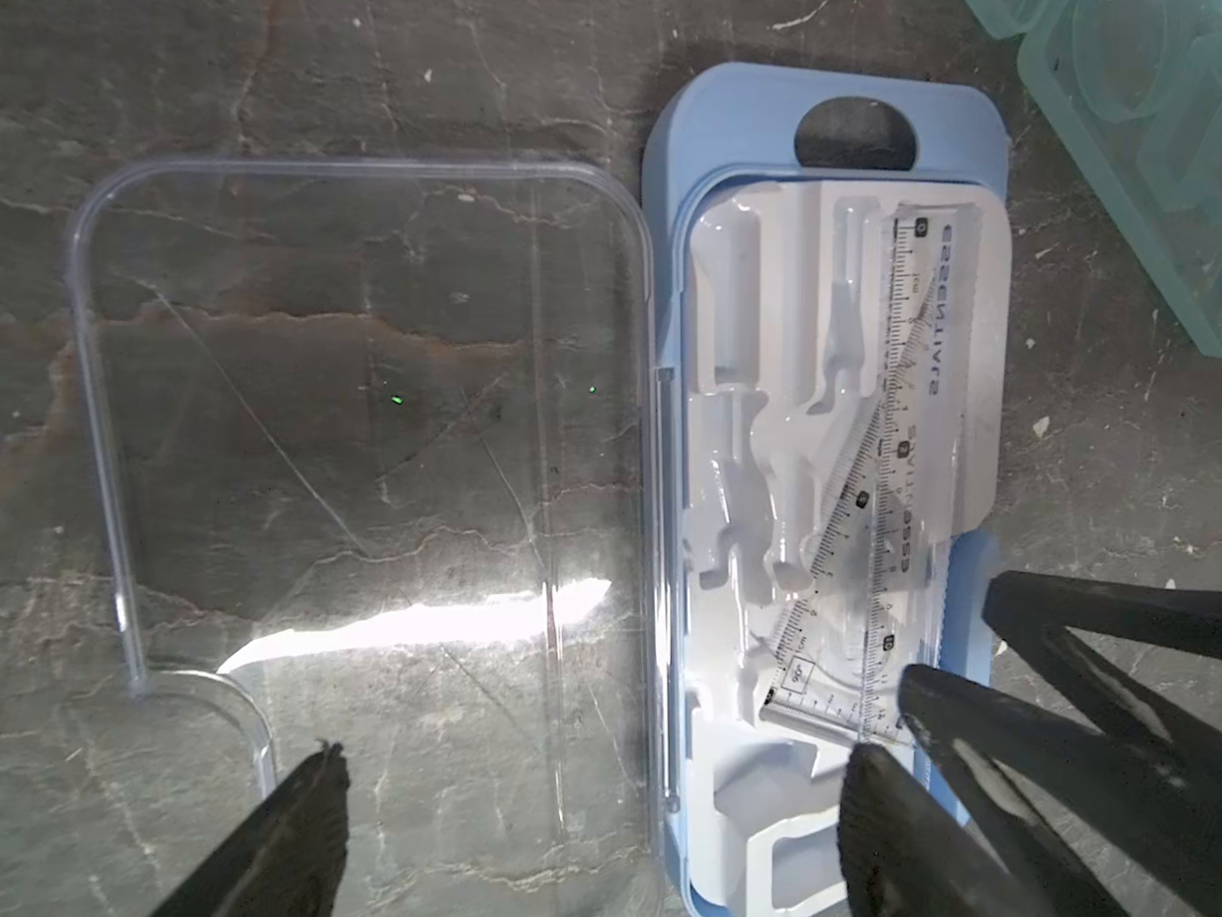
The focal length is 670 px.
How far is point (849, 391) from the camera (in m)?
0.159
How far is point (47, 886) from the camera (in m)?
0.125
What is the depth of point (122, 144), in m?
0.113
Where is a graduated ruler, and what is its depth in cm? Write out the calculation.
Location: (859, 627)
Edges: (826, 738), (967, 256)
Apparent size = √((967 − 826)² + (738 − 256)²) = 502 px
Real size ≈ 12.2 cm
Depth = focal length × real size ÷ apparent size = 670 × 12.2 ÷ 502 = 16.3 cm
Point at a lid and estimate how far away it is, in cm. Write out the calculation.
Location: (361, 336)
Edges: (116, 599), (644, 586)
Apparent size = √((644 − 116)² + (599 − 586)²) = 528 px
Real size ≈ 11.0 cm
Depth = focal length × real size ÷ apparent size = 670 × 11.0 ÷ 528 = 14.0 cm
